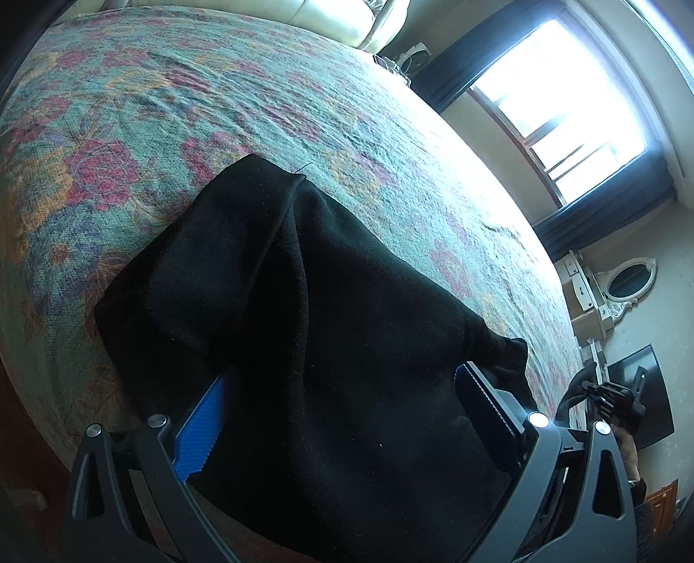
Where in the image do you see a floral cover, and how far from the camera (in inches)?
173,108, 7in
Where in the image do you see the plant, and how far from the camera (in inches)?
I don't see a plant.
